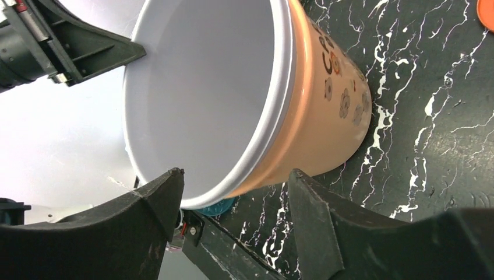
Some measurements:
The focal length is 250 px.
Question: Determine the left-right offset of the black cylinder from the fingertips. [meters] Leave out the unit. Positive means right.
Answer: -0.237

Question: Suppose you drive the end effector forward by 0.07 m. Would you still come up short of the black cylinder?
Answer: Yes

